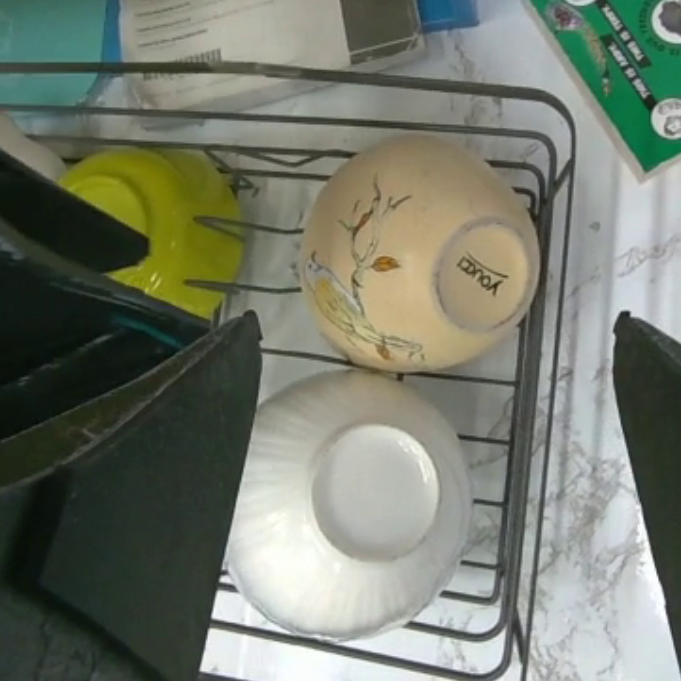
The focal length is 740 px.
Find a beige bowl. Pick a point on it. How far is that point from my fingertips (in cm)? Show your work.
Where the fingertips would meet: pixel (434, 335), depth ≈ 14.9 cm
Beige bowl: pixel (419, 248), depth ≈ 29.1 cm
Forward = object depth − fingertip depth = 29.1 − 14.9 = 14.2 cm
Right of the fingertips ≈ -0.7 cm
Down from the fingertips ≈ -1.4 cm
Straight-line distance = √(forward² + right² + down²) = √(14.2² + (-0.7)² + (-1.4)²) = 14.3 cm
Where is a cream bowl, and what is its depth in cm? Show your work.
Location: (353, 514)
Edges: (326, 639), (382, 377)
Size in pixels = √((382 − 326)² + (639 − 377)²) = 268 px
Real size ≈ 10.7 cm
Depth = focal length × real size ÷ size in pixels = 740 × 10.7 ÷ 268 = 29.5 cm
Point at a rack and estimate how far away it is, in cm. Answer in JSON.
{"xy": [278, 153], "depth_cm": 44.7}
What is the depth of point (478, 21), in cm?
43.6
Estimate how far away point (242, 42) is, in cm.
43.9
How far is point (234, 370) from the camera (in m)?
0.130
